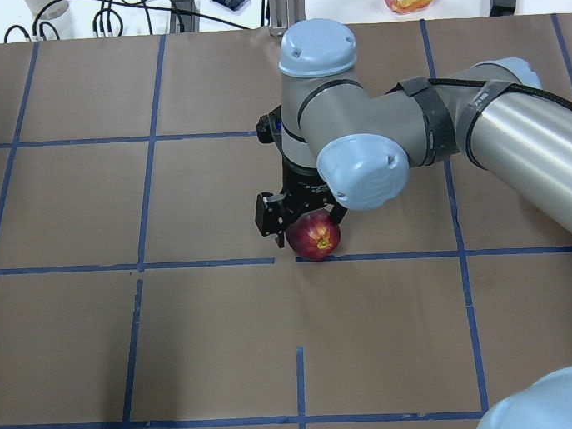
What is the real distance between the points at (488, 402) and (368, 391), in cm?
16.0
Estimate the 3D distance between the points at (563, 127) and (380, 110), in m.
0.162
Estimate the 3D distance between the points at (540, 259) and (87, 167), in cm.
74.2
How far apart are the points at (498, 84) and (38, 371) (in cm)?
70.1
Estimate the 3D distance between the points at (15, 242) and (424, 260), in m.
0.638
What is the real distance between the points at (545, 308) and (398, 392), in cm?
24.8
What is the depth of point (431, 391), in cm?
79.5
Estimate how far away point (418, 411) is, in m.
0.781
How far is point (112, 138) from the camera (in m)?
0.998
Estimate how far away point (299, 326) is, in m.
0.838
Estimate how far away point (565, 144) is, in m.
0.423
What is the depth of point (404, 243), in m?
0.886
